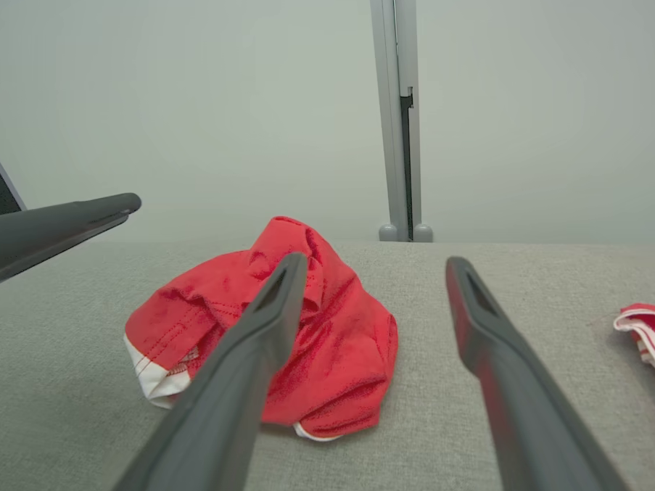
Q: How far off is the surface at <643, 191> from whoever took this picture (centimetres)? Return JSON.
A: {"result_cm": 52.8}
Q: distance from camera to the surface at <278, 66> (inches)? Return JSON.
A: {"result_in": 24.9}
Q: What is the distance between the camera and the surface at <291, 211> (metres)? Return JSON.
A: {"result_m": 0.774}
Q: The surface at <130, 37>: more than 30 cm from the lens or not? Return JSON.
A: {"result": true}
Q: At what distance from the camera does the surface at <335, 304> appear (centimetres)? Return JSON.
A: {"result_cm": 23.1}
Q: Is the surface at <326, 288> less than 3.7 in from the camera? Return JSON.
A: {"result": false}
